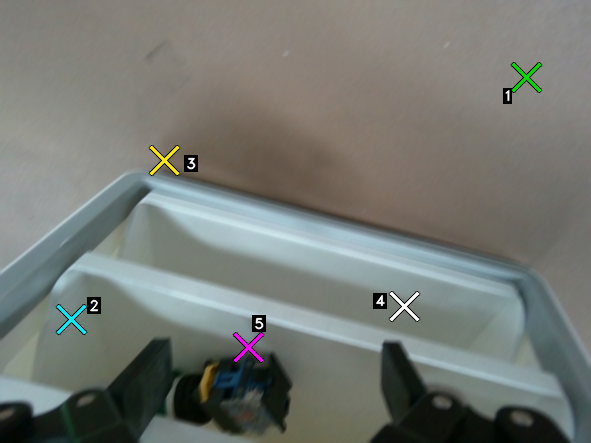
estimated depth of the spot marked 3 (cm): 25
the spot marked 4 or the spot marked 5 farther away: spot marked 4
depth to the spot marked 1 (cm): 17
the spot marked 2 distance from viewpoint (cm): 18
